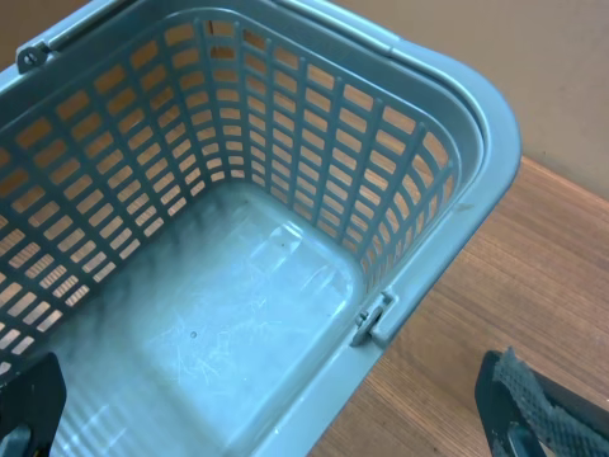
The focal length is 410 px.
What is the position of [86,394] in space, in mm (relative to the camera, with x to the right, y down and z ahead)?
(-220, 168, 398)

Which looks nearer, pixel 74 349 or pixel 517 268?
pixel 74 349

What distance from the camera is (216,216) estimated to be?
493mm

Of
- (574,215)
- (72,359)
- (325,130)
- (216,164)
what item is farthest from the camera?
(574,215)

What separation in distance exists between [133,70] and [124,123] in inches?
2.11

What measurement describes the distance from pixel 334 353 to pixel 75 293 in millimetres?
352

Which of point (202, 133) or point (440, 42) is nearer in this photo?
point (202, 133)

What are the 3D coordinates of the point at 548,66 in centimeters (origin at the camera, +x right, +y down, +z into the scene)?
(27.9, -18.6, 49.2)

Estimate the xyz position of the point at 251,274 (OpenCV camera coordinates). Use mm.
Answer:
(-61, 53, 465)

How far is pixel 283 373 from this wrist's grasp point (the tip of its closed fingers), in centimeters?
34.5

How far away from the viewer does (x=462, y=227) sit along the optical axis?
0.670 feet

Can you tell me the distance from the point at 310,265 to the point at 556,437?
40.2 centimetres

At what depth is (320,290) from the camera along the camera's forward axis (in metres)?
0.461

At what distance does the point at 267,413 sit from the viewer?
39.9cm

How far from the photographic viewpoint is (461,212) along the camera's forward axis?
0.208 metres

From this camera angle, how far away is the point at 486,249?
0.515m

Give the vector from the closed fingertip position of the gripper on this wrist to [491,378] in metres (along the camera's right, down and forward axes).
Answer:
(0.049, -0.001, -0.002)

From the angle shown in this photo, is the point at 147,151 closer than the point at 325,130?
No

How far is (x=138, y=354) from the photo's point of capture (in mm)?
417

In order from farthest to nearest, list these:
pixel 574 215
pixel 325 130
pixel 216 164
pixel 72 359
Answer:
pixel 574 215 → pixel 216 164 → pixel 72 359 → pixel 325 130

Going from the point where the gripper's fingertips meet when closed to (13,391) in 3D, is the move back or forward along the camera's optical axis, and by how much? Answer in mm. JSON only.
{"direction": "back", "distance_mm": 22}

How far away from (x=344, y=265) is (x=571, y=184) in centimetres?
33.1

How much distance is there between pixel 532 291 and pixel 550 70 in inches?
10.04

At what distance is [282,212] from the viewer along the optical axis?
49.7cm

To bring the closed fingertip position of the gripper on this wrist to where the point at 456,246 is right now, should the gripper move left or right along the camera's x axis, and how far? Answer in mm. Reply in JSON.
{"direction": "right", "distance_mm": 79}

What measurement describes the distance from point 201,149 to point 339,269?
8.11 inches

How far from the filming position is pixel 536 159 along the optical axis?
1.906ft
